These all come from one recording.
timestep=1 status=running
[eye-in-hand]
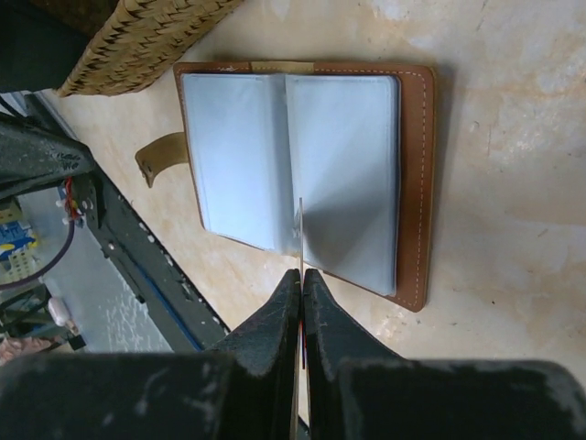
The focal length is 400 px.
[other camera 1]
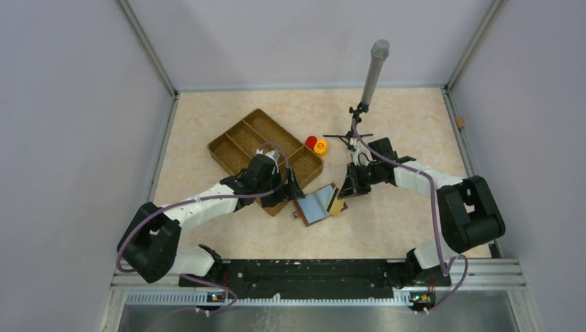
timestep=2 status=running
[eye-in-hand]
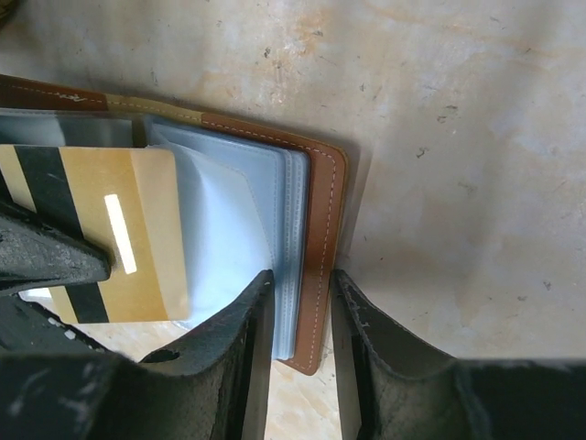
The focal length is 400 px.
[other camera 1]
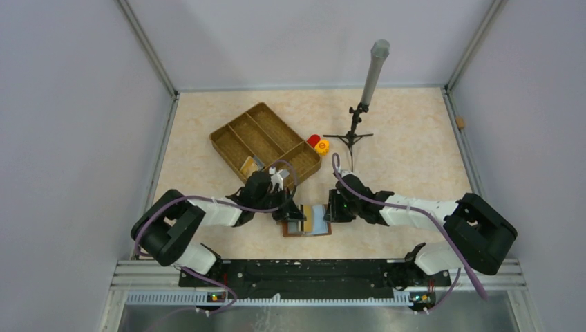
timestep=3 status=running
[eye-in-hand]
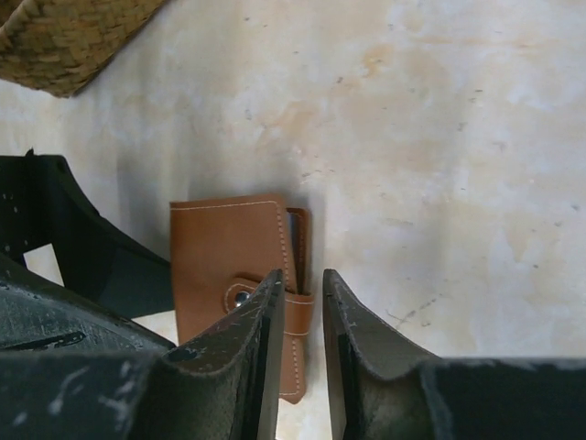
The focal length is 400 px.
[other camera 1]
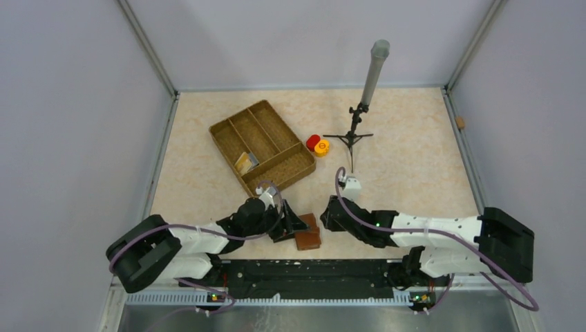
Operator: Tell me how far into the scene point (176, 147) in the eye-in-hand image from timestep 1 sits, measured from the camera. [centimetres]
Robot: Close to 25.4 centimeters.
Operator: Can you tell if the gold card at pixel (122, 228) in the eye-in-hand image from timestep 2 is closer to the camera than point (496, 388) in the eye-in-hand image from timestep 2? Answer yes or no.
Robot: no
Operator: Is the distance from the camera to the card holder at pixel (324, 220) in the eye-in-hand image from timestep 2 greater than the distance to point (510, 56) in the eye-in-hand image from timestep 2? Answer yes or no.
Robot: yes
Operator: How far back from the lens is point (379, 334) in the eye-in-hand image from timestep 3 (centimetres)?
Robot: Roughly 8.6 centimeters from the viewpoint.
